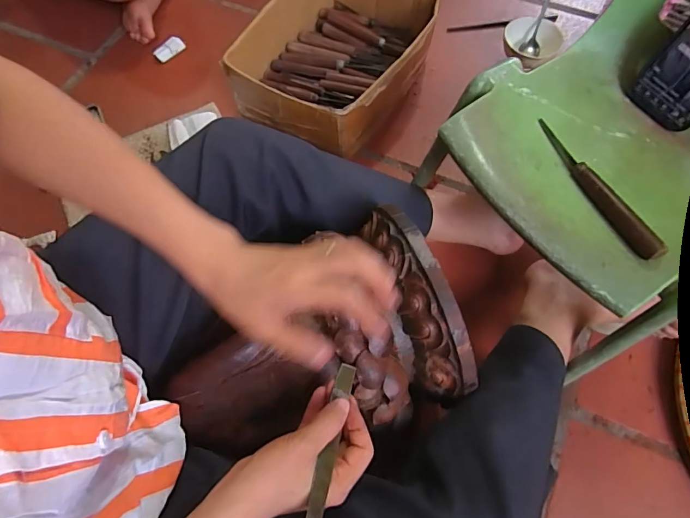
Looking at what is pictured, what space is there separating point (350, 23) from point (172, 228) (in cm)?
64.1

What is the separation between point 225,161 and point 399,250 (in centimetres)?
22.0

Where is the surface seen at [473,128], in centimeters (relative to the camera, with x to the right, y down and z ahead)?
(13.7, -13.8, 46.0)

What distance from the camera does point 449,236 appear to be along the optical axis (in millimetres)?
613

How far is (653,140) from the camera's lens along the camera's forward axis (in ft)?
1.555

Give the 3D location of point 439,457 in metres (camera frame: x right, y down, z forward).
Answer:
(0.087, 0.183, 0.400)

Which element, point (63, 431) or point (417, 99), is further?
point (417, 99)

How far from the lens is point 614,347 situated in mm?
465

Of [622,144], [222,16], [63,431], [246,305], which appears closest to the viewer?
[63,431]

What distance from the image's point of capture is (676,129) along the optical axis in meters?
0.473

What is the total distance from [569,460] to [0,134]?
68.4cm

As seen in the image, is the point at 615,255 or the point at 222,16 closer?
the point at 615,255

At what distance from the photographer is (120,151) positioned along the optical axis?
0.319 m

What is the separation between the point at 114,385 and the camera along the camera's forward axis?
308 mm

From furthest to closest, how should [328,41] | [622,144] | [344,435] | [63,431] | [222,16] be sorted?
1. [222,16]
2. [328,41]
3. [622,144]
4. [344,435]
5. [63,431]

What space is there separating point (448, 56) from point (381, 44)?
15.8cm

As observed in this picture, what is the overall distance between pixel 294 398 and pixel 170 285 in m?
0.175

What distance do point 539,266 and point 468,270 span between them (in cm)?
10.6

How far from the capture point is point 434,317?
413 mm

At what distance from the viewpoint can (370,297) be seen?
0.317 metres

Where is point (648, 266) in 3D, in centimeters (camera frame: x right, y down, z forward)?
(27.2, 0.7, 38.7)

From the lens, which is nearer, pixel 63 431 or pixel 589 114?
pixel 63 431

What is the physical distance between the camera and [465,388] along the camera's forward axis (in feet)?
1.426
